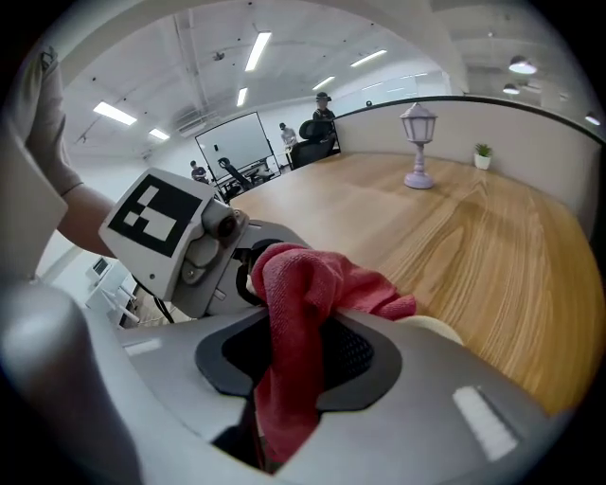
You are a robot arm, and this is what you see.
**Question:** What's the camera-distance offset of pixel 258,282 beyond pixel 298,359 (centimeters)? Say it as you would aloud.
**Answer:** Three centimetres

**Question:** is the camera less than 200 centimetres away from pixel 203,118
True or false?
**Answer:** False

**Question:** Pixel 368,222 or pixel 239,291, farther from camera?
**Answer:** Pixel 368,222

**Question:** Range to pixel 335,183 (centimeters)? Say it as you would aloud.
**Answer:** Forty-five centimetres

